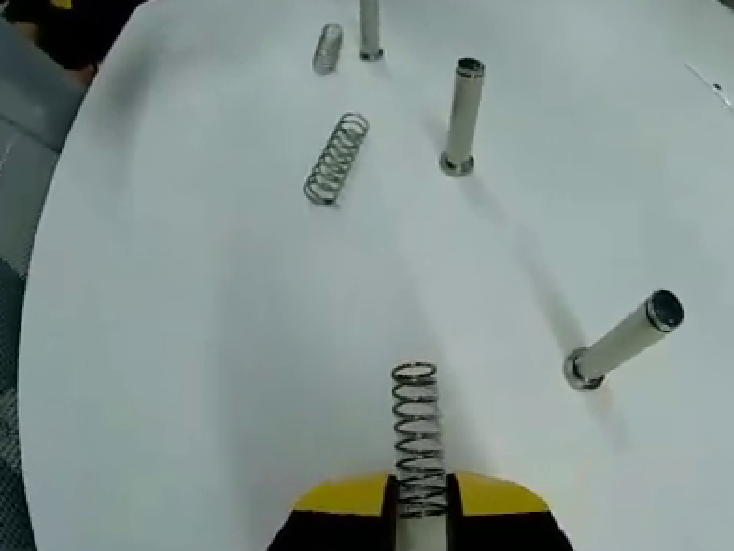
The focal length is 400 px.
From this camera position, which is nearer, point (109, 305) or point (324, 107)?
point (109, 305)

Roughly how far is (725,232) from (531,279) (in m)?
0.141

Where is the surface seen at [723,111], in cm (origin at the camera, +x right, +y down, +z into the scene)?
(31.1, -15.9, 22.2)

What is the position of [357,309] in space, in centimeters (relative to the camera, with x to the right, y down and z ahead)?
(-0.4, 1.3, 15.2)

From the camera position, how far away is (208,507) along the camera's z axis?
4.61 inches

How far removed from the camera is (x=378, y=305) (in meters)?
0.152

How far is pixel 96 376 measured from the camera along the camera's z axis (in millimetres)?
145

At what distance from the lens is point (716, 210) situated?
0.167 metres

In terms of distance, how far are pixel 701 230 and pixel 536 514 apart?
7.38 inches

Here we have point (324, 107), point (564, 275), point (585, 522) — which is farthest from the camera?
point (324, 107)

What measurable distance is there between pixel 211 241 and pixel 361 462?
11.7 cm

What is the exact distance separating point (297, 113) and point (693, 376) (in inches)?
9.68

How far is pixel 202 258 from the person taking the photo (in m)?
0.170

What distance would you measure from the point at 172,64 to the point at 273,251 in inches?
9.62

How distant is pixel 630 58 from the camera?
0.253 meters

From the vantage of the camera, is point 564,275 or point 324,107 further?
point 324,107

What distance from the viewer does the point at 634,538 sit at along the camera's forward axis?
0.096 meters

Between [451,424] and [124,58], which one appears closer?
[451,424]

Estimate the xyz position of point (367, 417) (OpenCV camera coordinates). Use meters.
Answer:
(-0.001, 0.049, 0.131)

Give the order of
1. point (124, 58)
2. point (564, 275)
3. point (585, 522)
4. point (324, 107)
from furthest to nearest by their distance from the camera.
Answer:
point (124, 58)
point (324, 107)
point (564, 275)
point (585, 522)

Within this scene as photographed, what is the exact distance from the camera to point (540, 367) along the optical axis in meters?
0.134

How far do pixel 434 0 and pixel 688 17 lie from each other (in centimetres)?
46.0

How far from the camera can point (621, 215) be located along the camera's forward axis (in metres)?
0.167
